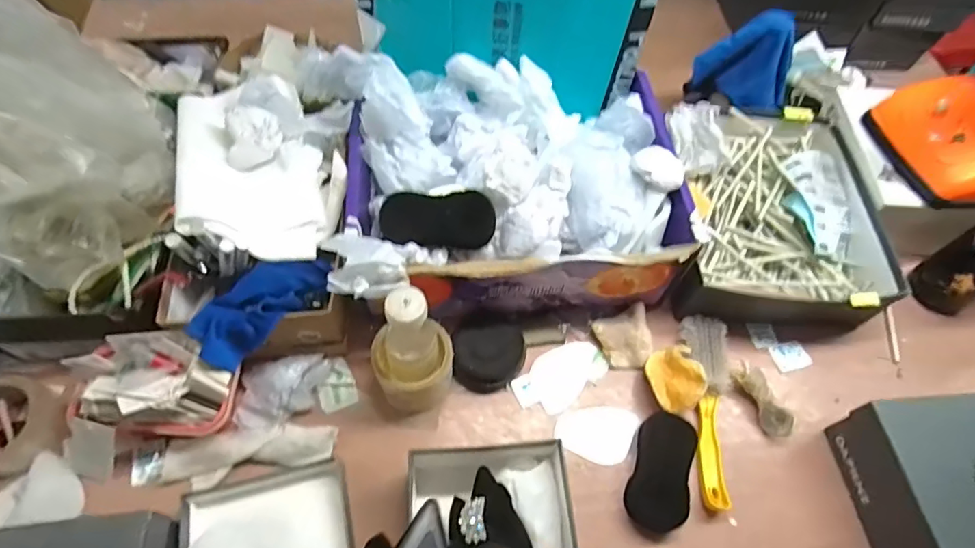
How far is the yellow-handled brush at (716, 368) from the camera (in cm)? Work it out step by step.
Opposite edges: (702, 316), (716, 513)
True size parallel to the image plane ~ 23.5 cm
Size in the image = sqrt((716 - 702)**2 + (513 - 316)**2) = 197 px
Focal length ~ 540 px
Distance = focal length * true size / size in the image = 540 * 23.5 / 197 = 64.4 cm
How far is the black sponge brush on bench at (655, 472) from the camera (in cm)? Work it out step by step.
Opposite edges: (674, 414), (650, 533)
True size parallel to the image plane ~ 13.6 cm
Size in the image = sqrt((674 - 650)**2 + (533 - 414)**2) = 121 px
Distance = focal length * true size / size in the image = 540 * 13.6 / 121 = 60.7 cm
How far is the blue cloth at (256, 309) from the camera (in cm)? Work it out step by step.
Opposite edges: (201, 359), (321, 260)
True size parallel to the image plane ~ 17.4 cm
Size in the image = sqrt((321 - 201)**2 + (359 - 260)**2) = 156 px
Distance = focal length * true size / size in the image = 540 * 17.4 / 156 = 60.2 cm
